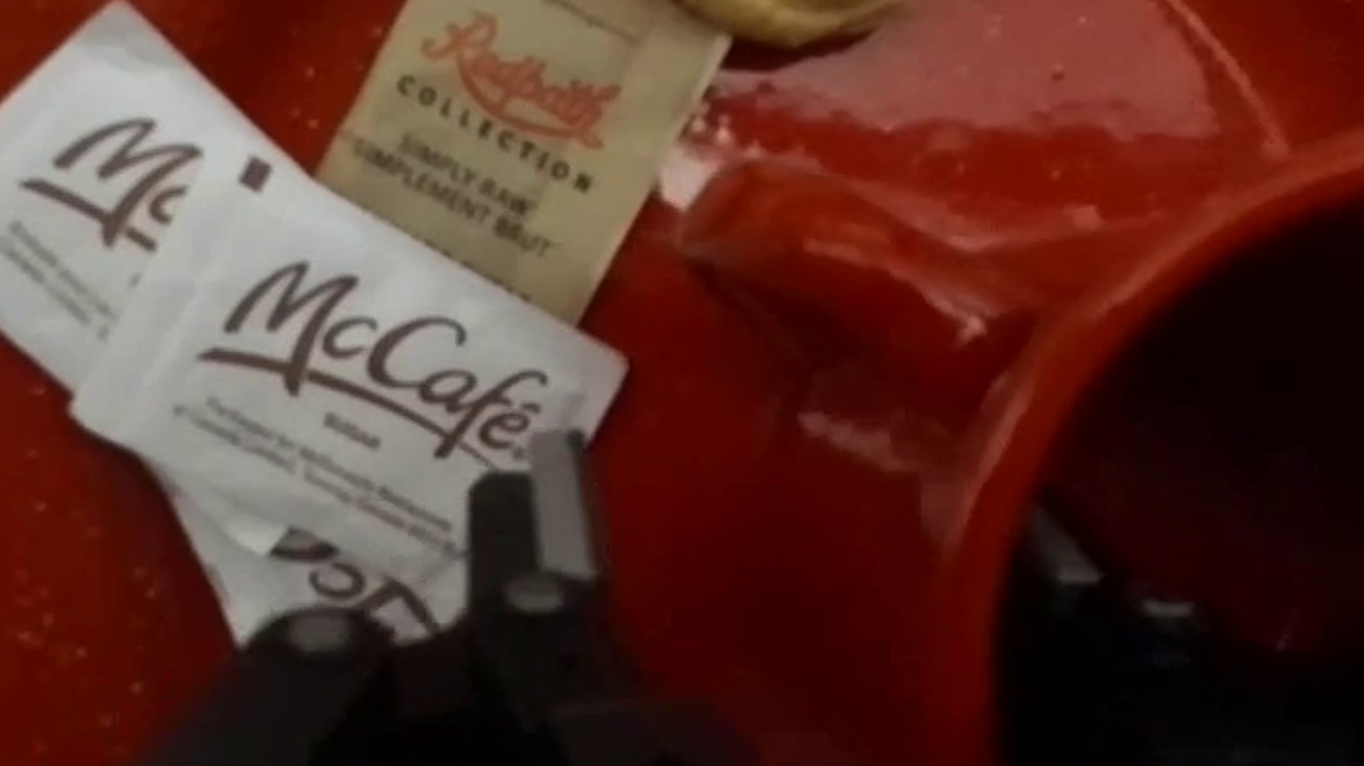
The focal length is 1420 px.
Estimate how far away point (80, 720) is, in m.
0.186
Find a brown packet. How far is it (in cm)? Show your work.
Position in the image: (542, 68)
Edges: (390, 33), (655, 177)
Size in pixels = √((655 − 390)² + (177 − 33)²) = 302 px
Physical size ≈ 4.1 cm
Distance from the camera = focal length × physical size / size in pixels = 1420 × 4.1 / 302 = 19.3 cm
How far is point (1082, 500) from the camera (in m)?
0.198
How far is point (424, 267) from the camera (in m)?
0.190
